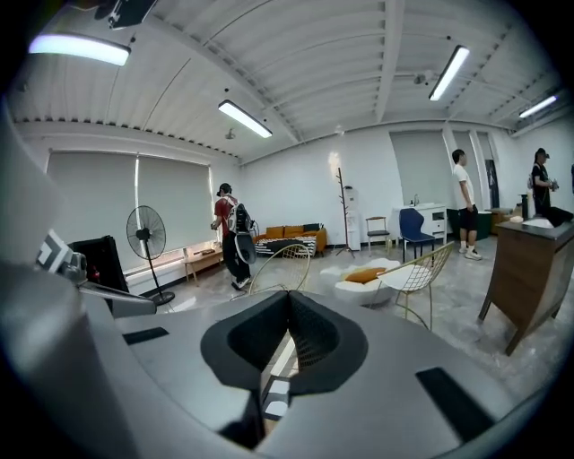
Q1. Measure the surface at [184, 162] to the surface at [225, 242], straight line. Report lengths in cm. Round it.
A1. 242 cm

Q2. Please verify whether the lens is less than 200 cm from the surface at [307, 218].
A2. No

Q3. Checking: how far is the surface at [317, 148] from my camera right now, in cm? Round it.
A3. 305 cm

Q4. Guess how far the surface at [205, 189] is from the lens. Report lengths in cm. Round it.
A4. 313 cm

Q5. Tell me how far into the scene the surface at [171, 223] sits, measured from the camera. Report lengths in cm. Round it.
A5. 234 cm

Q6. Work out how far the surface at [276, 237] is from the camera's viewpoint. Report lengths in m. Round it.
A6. 3.64 m

